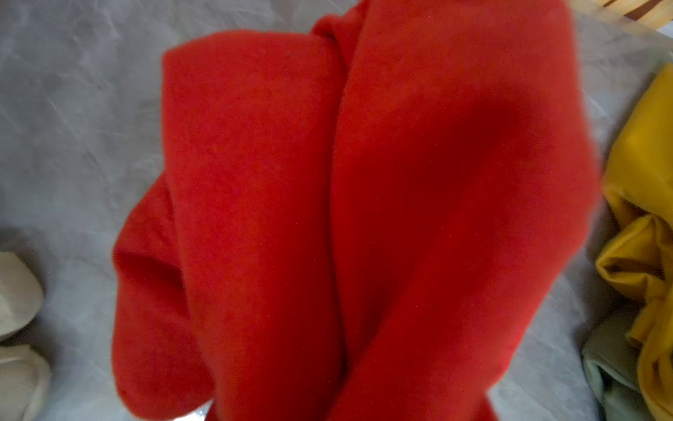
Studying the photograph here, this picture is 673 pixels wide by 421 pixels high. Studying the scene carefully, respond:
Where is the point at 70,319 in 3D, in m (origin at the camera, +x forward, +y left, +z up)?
(0.112, 0.127, -0.050)

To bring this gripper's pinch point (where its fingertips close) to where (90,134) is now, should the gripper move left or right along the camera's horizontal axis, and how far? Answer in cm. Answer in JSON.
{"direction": "left", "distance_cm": 12.2}

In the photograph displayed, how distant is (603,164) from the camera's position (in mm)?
178

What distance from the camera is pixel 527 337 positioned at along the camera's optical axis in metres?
0.16

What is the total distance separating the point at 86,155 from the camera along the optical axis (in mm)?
117

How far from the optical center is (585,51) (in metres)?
0.18

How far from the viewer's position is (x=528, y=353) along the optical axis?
15.7 cm

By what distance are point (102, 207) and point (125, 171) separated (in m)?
0.02

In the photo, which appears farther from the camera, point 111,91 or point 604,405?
point 604,405

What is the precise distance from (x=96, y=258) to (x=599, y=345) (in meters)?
0.30

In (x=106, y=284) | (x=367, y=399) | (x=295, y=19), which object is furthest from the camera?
(x=295, y=19)

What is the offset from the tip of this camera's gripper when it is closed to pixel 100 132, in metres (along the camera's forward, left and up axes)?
(0.025, 0.118, 0.087)

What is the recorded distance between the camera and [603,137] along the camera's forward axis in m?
0.18

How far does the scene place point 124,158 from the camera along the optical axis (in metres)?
0.12

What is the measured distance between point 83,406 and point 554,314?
0.907 feet

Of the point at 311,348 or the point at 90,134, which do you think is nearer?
the point at 311,348

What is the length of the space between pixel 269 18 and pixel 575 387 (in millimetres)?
301

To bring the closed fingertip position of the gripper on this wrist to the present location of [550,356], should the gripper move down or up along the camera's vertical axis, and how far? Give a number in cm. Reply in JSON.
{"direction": "down", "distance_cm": 4.4}

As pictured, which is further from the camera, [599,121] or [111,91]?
[599,121]

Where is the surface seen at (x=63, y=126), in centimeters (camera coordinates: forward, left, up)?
(11.6, 13.5, 3.8)

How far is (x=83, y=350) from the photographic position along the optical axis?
113mm

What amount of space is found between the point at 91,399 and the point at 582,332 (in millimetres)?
296

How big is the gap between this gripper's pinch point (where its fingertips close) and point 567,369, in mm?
183

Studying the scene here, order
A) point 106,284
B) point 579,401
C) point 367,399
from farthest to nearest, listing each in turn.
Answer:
point 579,401 → point 106,284 → point 367,399

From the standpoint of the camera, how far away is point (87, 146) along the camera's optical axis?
118 millimetres

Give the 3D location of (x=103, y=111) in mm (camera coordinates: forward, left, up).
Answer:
(120, 118, 46)
